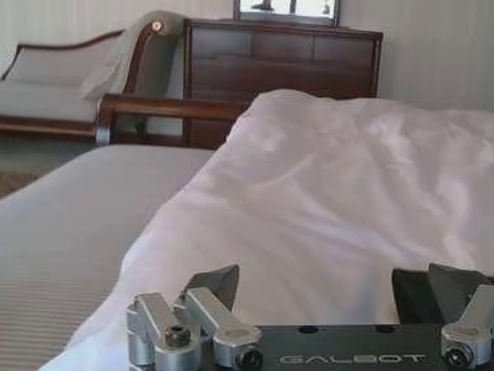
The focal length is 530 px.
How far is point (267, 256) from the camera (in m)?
0.36
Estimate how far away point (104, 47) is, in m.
3.41
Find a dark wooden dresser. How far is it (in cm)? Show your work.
Location: (235, 59)
Opposite edges: (185, 58), (378, 69)
Apparent size = sqrt((378 - 185)^2 + (69 - 58)^2) = 193 px
Real size ≈ 114.2 cm
Distance = focal length * real size / apparent size = 530 * 114.2 / 193 = 313.6 cm
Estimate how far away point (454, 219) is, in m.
0.57
